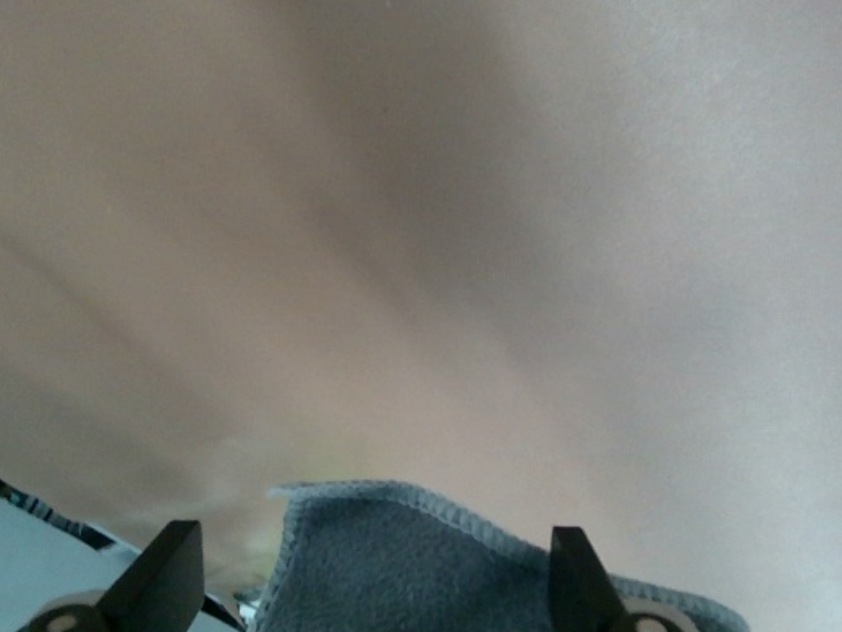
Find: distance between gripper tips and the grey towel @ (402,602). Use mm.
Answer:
12 mm
